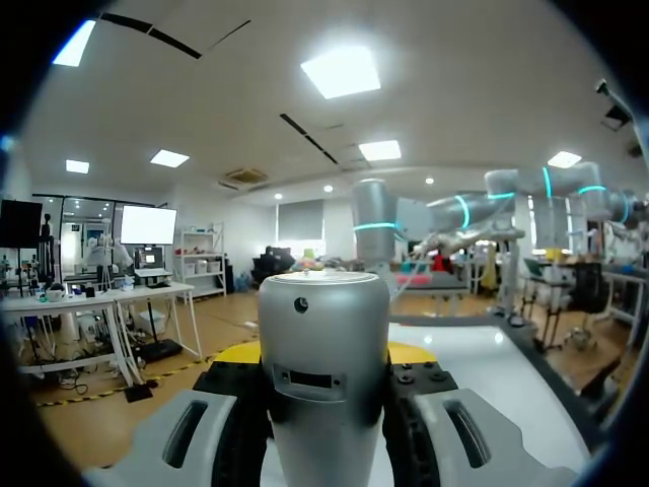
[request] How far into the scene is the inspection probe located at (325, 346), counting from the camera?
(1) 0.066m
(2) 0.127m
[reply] 1
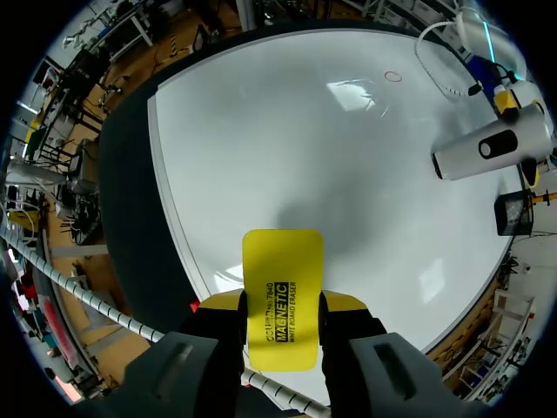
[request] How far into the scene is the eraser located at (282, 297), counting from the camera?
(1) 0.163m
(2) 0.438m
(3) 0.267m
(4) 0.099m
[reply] 4
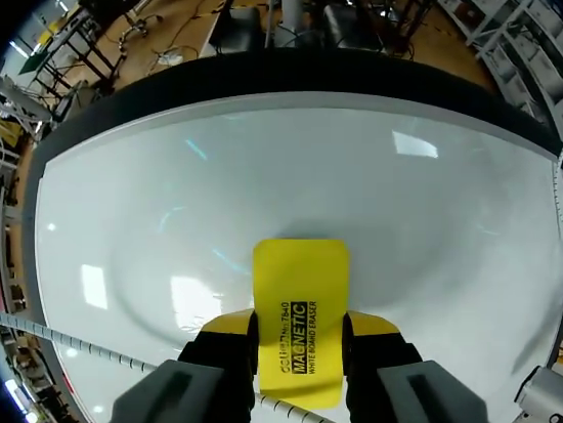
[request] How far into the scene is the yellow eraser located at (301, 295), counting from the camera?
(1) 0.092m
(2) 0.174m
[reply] 1
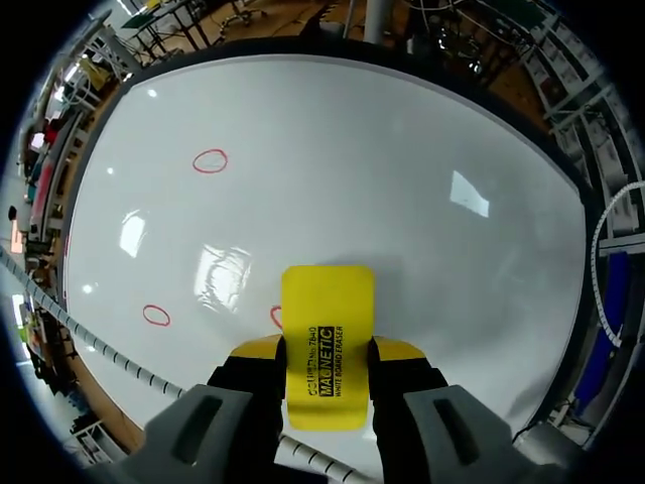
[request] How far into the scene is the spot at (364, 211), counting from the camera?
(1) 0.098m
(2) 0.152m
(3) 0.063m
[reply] 2
